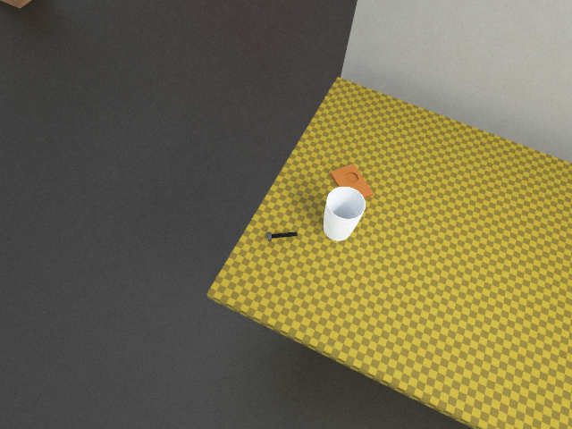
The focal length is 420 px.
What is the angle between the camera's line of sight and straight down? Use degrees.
31°

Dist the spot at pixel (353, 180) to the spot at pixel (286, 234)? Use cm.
21.1cm

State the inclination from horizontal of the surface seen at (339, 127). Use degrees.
0°

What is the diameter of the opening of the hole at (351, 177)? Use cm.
3.1cm

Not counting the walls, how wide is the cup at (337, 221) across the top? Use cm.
7.1cm

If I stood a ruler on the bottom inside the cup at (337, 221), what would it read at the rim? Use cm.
9.3cm

